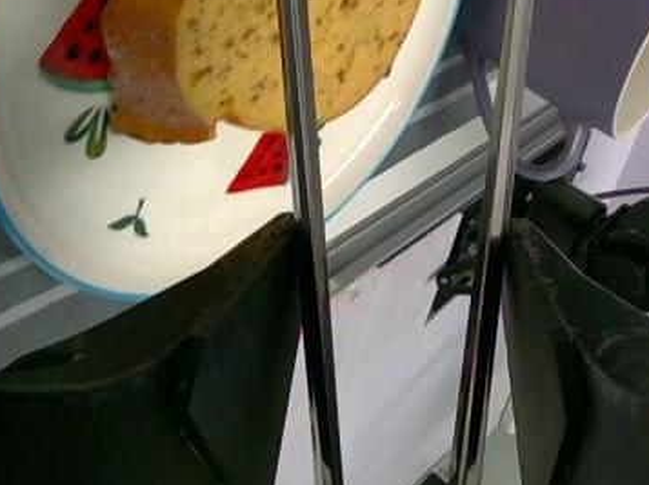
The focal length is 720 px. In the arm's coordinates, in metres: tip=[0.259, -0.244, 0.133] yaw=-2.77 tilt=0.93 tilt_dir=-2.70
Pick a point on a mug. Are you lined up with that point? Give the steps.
Mug: pixel (617, 13)
Going straight down, the gripper lands at: (101, 44)
Gap right in the picture ≈ 0.174 m
Gap up in the picture ≈ -0.060 m (measured in the arm's xy plane; from this camera angle, the point appears above the landing spot)
Picture right, in the arm's axes = (cos(yaw), sin(yaw)) = (cos(-2.77), sin(-2.77)) = (-0.932, -0.363)
Picture up, in the arm's axes = (-sin(yaw), cos(yaw)) = (0.363, -0.932)
Move = gap right × picture right + gap up × picture up = 0.174 × (-0.932, -0.363) + (-0.060) × (0.363, -0.932) = (-0.184, -0.007) m
New position = tip + move = (0.259, -0.244) + (-0.184, -0.007) = (0.075, -0.251) m
Distance to move = √((-0.184)² + (-0.007)²) = 0.184 m
Lined up (within 0.02 m)? 0.184 ≥ 0.02, so no
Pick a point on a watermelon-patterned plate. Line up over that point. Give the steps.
Watermelon-patterned plate: pixel (120, 217)
Going straight down, the gripper lands at: (101, 44)
Gap right in the picture ≈ -0.015 m (measured in the arm's xy plane; from this camera angle, the point appears right of the landing spot)
Gap up in the picture ≈ -0.066 m
Picture right, in the arm's axes = (cos(yaw), sin(yaw)) = (cos(-2.77), sin(-2.77)) = (-0.932, -0.363)
Picture up, in the arm's axes = (-sin(yaw), cos(yaw)) = (0.363, -0.932)
Move = gap right × picture right + gap up × picture up = -0.015 × (-0.932, -0.363) + (-0.066) × (0.363, -0.932) = (-0.010, 0.067) m
New position = tip + move = (0.259, -0.244) + (-0.010, 0.067) = (0.249, -0.177) m
Distance to move = √((-0.010)² + 0.067²) = 0.068 m
Already lined up (within 0.02 m)? 0.068 ≥ 0.02, so no
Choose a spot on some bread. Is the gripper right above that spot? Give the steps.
Bread: pixel (189, 17)
Going straight down, the gripper lands at: (101, 44)
Gap right in the picture ≈ 0.017 m
Gap up in the picture ≈ 0.007 m
Picture right, in the arm's axes = (cos(yaw), sin(yaw)) = (cos(-2.77), sin(-2.77)) = (-0.932, -0.363)
Picture up, in the arm's axes = (-sin(yaw), cos(yaw)) = (0.363, -0.932)
Move = gap right × picture right + gap up × picture up = 0.017 × (-0.932, -0.363) + 0.007 × (0.363, -0.932) = (-0.013, -0.013) m
New position = tip + move = (0.259, -0.244) + (-0.013, -0.013) = (0.246, -0.257) m
Distance to move = √((-0.013)² + (-0.013)²) = 0.018 m
Lined up (within 0.02 m)? 0.018 < 0.02, so yes
